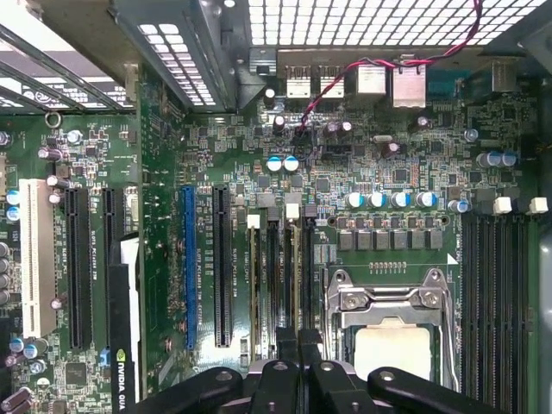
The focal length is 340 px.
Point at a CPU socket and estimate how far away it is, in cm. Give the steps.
Position in the image: (388, 340)
Opposite edges: (326, 330), (451, 329)
Apparent size = sqrt((451 - 326)**2 + (330 - 329)**2) = 125 px
Real size ~ 7.2 cm
Distance = focal length * real size / apparent size = 340 * 7.2 / 125 = 19.6 cm
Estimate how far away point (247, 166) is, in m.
0.196
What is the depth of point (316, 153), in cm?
19.7
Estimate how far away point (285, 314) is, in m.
0.196
